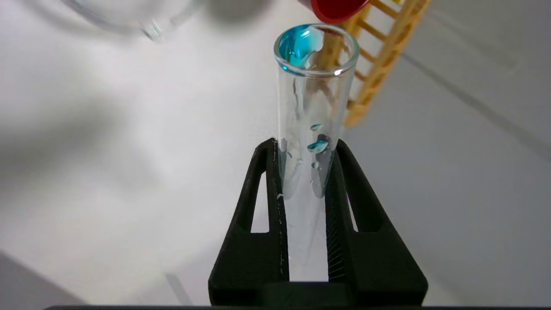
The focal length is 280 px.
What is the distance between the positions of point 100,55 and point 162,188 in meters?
0.194

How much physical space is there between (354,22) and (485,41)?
0.213 meters

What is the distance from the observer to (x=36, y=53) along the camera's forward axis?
0.168 m

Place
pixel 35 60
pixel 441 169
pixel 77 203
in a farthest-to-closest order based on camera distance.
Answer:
pixel 441 169 → pixel 77 203 → pixel 35 60

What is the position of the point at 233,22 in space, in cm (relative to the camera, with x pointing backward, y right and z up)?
(-25.2, -3.9, 12.3)

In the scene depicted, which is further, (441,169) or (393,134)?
(393,134)

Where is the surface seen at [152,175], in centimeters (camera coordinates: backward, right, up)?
(-32.2, -14.4, -2.0)

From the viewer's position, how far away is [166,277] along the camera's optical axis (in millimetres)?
579

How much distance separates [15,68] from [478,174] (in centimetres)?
60.7

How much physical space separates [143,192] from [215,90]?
0.149 meters

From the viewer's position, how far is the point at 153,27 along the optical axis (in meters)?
0.206

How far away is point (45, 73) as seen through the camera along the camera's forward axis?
0.584 feet

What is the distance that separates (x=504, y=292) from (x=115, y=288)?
708mm

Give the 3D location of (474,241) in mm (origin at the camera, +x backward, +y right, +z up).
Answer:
(-544, 386, -163)

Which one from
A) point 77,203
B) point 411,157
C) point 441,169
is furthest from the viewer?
point 411,157

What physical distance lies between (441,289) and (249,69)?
0.681m

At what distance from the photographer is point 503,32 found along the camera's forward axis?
15.12 inches

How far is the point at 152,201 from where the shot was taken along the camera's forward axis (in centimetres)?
35.6

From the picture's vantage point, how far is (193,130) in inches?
12.47

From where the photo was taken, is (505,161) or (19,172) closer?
(19,172)

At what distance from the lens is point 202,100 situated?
29.6cm

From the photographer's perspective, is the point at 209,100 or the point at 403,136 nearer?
the point at 209,100

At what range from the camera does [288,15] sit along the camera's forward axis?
0.949ft
